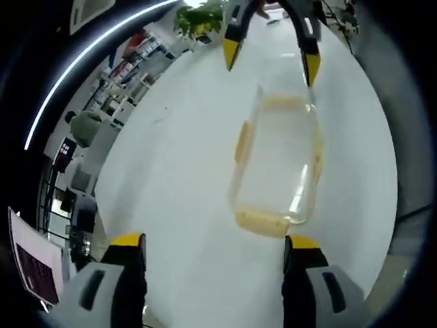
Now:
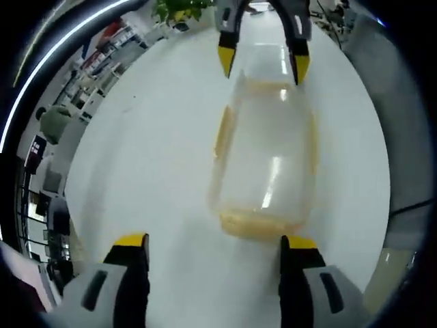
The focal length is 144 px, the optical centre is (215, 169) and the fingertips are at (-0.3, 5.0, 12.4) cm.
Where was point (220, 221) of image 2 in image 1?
[238, 220]
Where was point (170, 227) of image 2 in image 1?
[193, 225]
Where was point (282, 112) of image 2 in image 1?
[294, 123]
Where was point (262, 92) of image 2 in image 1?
[278, 106]
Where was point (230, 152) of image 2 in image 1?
[248, 158]
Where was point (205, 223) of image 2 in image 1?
[224, 221]
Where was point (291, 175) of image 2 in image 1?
[300, 178]
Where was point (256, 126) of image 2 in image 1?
[271, 136]
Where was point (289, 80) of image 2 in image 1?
[302, 92]
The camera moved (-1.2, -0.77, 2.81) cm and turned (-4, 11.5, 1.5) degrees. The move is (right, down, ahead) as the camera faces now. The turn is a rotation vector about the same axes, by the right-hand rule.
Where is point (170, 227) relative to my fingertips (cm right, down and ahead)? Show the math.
Match in image 1: (193, 225)
Lens distortion: too large to triangulate
Estimated depth ≈ 16.7 cm
Right of the camera ≈ -5.8 cm
Down from the camera ≈ 7.3 cm
Offset = (right, down, depth) − fingertips = (-5.8, 7.3, 16.7) − (-0.3, 5.0, 12.4) = (-5.5, 2.3, 4.3) cm
Between the fingers? no
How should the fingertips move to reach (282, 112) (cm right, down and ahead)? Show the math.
Match in image 1: (294, 123)
Lens distortion: too large to triangulate
Estimated depth ≈ 16.2 cm
Right of the camera ≈ 8.6 cm
Down from the camera ≈ -7.4 cm
Offset = (right, down, depth) − fingertips = (8.6, -7.4, 16.2) − (-0.3, 5.0, 12.4) = (8.9, -12.4, 3.8) cm
Between the fingers? no
